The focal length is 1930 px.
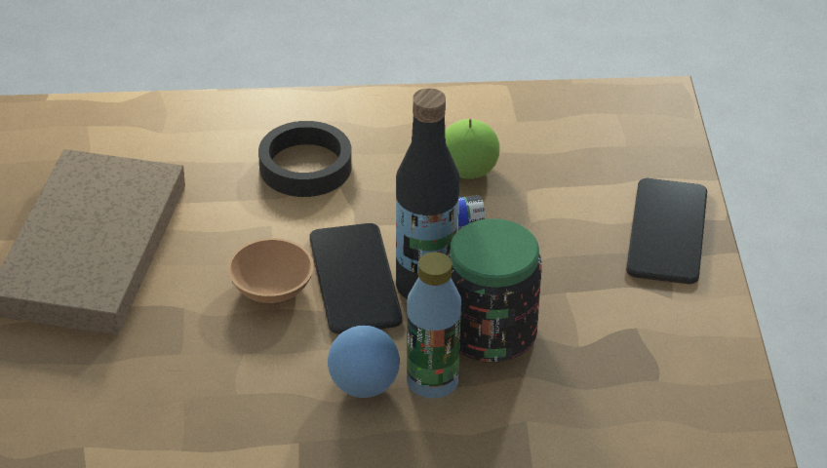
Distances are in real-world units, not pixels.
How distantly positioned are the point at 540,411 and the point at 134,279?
1.374 ft

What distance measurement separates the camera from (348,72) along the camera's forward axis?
10.938ft

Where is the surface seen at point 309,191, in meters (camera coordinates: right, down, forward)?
(-0.108, -0.044, 2.008)

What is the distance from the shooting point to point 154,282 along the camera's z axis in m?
1.913

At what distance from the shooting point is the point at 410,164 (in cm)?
179.8

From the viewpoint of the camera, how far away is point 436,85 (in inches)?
84.93

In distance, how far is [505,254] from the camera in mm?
1781

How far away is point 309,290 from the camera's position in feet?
6.256

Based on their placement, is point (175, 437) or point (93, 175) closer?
point (175, 437)

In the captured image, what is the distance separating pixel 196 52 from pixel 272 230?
1456 millimetres

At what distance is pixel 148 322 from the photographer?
187.1cm

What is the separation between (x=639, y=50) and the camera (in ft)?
11.121

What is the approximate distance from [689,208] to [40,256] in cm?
65.9

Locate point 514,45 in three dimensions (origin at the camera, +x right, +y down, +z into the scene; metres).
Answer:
(0.177, -0.332, 3.397)

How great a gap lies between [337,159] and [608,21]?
1.524m

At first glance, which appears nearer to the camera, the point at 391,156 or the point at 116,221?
the point at 116,221

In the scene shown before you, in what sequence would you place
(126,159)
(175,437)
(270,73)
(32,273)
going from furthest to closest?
(270,73), (126,159), (32,273), (175,437)
